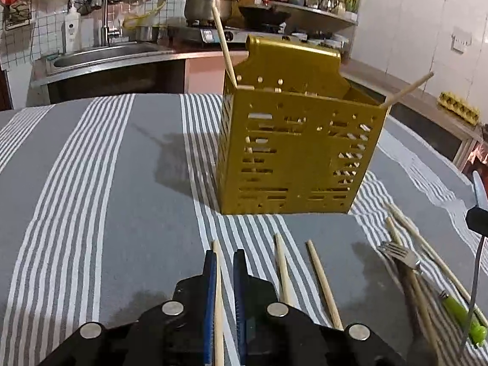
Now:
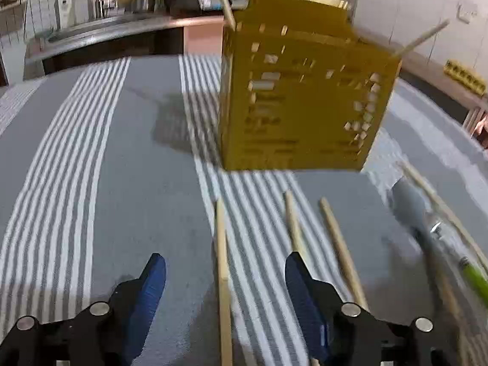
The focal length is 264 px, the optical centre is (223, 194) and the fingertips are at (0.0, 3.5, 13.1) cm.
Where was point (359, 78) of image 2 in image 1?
[346, 130]
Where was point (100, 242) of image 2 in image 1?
[108, 275]
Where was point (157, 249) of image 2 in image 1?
[160, 284]
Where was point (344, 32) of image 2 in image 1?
[336, 81]
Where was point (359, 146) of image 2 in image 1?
[346, 191]
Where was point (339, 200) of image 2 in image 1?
[324, 242]
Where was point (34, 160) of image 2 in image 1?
[44, 190]
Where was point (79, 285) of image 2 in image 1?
[88, 312]
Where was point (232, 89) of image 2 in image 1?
[230, 142]
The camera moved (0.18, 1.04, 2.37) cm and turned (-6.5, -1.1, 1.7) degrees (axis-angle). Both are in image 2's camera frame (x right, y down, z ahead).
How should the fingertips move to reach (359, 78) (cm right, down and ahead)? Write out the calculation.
Match in image 1: (346, 130)
Lens distortion: too large to triangulate
Depth ≈ 18.1 cm
Right of the camera ≈ 11.1 cm
Down from the camera ≈ -9.5 cm
From the fingertips = (right, down, depth) − fingertips = (11.1, -9.5, 18.1) − (0.0, 3.5, 13.1) = (11.1, -13.0, 5.0) cm
Between the fingers? no
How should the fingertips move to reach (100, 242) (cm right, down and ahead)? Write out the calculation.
Match in image 1: (108, 275)
Lens distortion: too large to triangulate
Depth ≈ 17.5 cm
Right of the camera ≈ -9.0 cm
Down from the camera ≈ 3.6 cm
From the fingertips = (right, down, depth) − fingertips = (-9.0, 3.6, 17.5) − (0.0, 3.5, 13.1) = (-9.0, 0.1, 4.4) cm
Between the fingers? no
